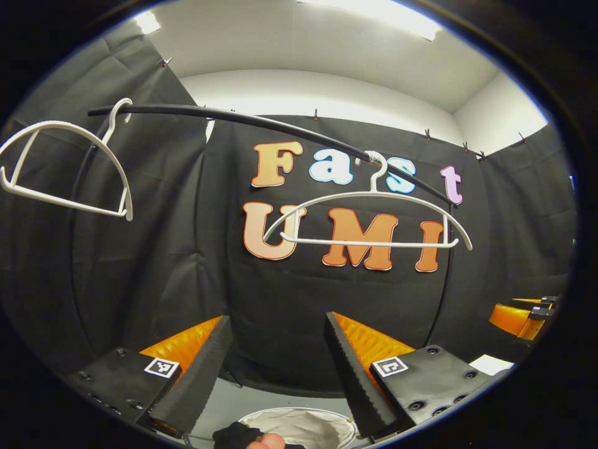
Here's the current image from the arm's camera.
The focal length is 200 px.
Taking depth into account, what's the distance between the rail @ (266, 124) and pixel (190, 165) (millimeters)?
891 mm

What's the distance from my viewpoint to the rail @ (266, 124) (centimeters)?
27.1 cm

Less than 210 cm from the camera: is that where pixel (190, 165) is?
Yes

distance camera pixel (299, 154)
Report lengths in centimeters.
107.8 cm

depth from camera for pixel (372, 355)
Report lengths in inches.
3.6 in

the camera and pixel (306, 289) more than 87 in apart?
No

